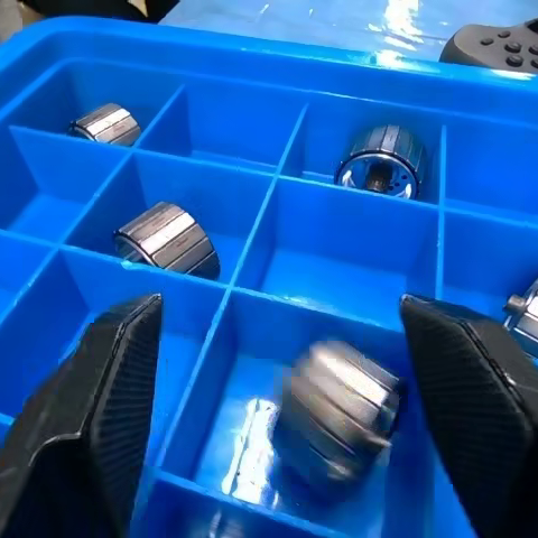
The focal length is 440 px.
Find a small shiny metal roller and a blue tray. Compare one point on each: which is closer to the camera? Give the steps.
Small shiny metal roller: at (166, 240), depth ≈ 14.1 cm
Blue tray: at (2, 207), depth ≈ 17.2 cm
Depths: 14.1 < 17.2
Closer: small shiny metal roller
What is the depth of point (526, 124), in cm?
14.7
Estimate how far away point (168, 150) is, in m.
0.182
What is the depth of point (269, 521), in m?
0.087
